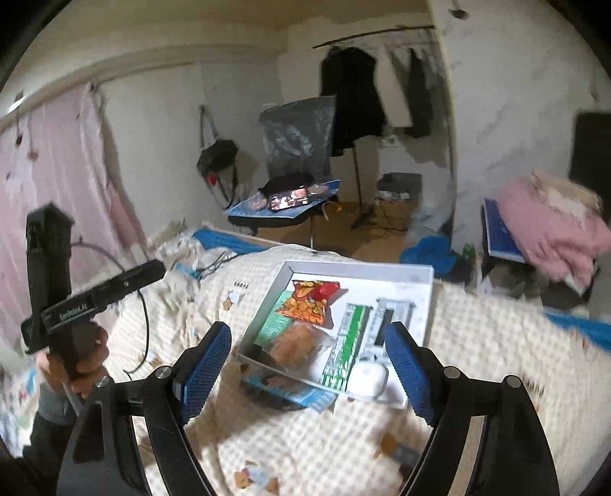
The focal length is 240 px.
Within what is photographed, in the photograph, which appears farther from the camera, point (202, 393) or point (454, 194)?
point (454, 194)

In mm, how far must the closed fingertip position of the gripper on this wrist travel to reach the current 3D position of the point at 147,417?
97

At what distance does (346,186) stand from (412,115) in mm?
905

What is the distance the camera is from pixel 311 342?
0.30 m

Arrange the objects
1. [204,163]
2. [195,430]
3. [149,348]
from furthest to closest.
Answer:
[204,163] > [149,348] > [195,430]

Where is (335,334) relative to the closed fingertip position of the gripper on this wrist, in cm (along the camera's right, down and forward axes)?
(3.9, 7.0, 20.1)

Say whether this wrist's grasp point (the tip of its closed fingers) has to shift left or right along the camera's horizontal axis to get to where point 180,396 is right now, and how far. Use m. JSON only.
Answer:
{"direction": "left", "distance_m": 0.045}

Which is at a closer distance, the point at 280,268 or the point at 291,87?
the point at 280,268

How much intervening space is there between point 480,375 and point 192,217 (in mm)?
1711

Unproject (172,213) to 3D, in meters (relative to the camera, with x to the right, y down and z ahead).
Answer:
(-0.909, -0.318, 1.368)

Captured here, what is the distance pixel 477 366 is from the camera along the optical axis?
21.0 centimetres

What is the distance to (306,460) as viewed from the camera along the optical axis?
0.21m

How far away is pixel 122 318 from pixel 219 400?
375 mm

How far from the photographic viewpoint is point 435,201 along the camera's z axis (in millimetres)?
1516

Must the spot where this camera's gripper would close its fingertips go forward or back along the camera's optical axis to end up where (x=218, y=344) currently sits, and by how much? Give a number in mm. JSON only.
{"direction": "back", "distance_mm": 34}

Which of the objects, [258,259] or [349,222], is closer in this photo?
[258,259]

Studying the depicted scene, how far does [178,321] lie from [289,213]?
22.39 inches

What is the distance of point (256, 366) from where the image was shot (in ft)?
1.13

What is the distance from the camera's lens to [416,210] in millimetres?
1542

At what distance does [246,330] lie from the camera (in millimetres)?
363

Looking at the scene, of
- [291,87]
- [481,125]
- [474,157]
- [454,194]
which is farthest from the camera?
[291,87]

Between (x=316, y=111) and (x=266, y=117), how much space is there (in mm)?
311

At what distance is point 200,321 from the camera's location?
0.48 metres

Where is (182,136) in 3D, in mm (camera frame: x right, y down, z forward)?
(-844, -836, 1255)

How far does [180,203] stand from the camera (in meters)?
1.40

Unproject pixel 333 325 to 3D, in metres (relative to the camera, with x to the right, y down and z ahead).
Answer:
(0.037, 0.096, 0.343)

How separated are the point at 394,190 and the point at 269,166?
31.51 inches
